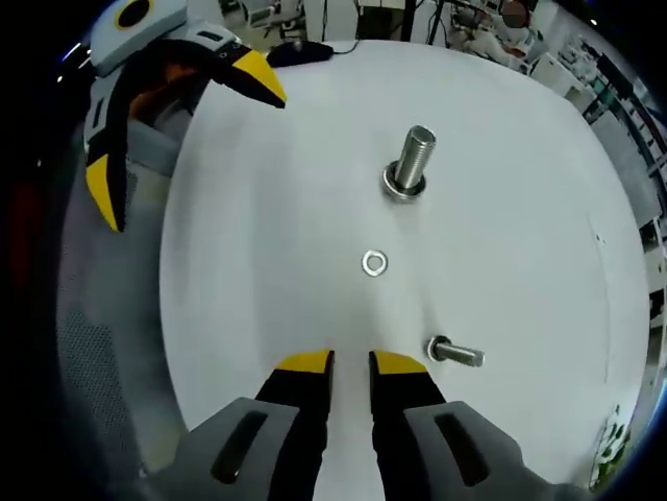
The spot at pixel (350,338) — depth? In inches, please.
The depth is 5.8 inches.
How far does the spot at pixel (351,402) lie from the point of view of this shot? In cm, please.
Looks like 13.5 centimetres.
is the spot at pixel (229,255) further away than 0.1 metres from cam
Yes
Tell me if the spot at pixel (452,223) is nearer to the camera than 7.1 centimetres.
No
